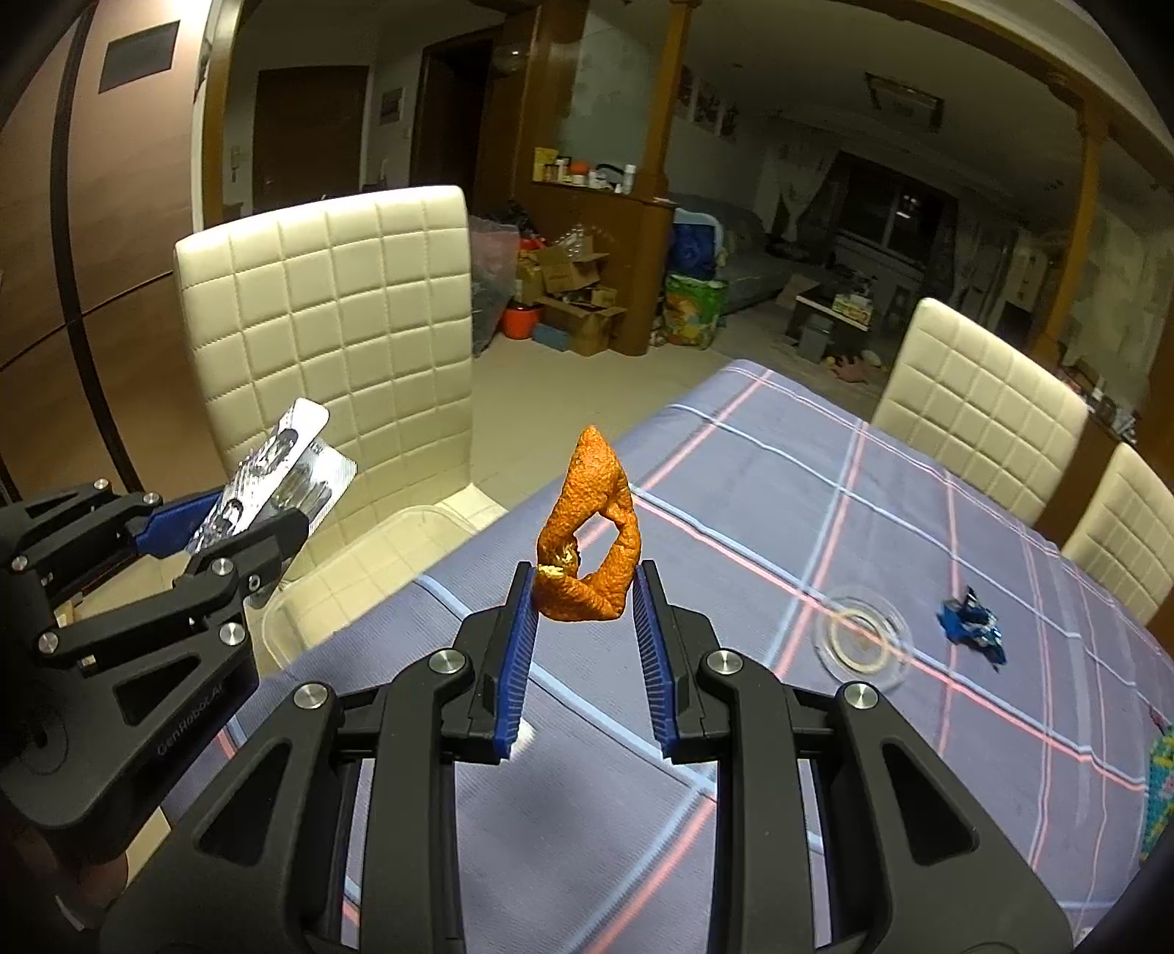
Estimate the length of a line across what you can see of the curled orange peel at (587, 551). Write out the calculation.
Actual size ≈ 4.6 cm
Opposite edges: (566, 621), (616, 457)
Apparent size = √((616 - 566)² + (621 - 457)²) = 171 px
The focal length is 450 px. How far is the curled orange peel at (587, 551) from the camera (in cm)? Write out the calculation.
Depth = focal length · actual size / apparent size = 450 · 4.6 / 171 = 12.1 cm
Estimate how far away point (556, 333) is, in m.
2.342
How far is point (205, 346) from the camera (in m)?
0.335
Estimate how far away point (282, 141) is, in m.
2.256
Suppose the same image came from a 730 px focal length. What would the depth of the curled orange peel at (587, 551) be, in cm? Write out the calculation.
Depth = focal length · actual size / apparent size = 730 · 4.6 / 171 = 19.6 cm
